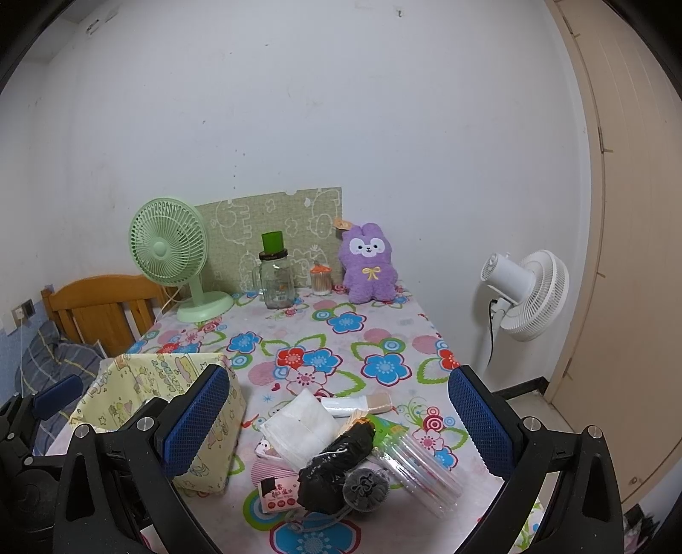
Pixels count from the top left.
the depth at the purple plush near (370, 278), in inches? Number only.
24.4
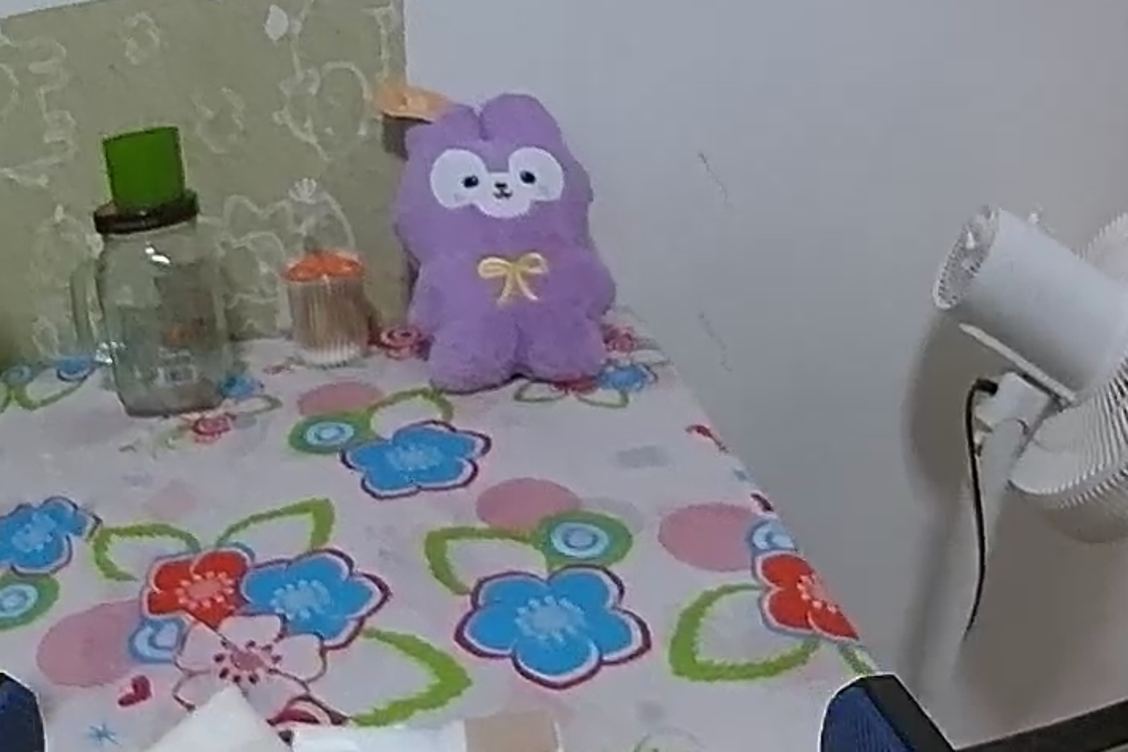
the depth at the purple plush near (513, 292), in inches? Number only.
24.1
